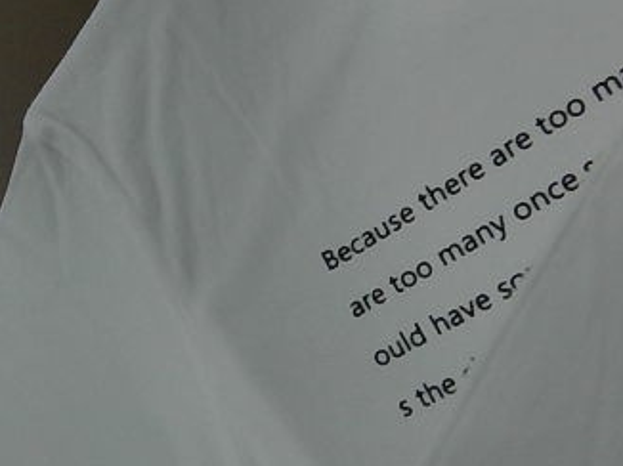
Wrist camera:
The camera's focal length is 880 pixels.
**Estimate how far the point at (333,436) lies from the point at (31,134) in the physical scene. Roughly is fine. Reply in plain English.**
roughly 21 cm

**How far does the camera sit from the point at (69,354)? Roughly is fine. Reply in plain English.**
Its depth is about 44 cm.

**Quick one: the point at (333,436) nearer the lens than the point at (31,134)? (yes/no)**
yes

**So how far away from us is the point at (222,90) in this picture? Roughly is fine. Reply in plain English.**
Approximately 40 cm.

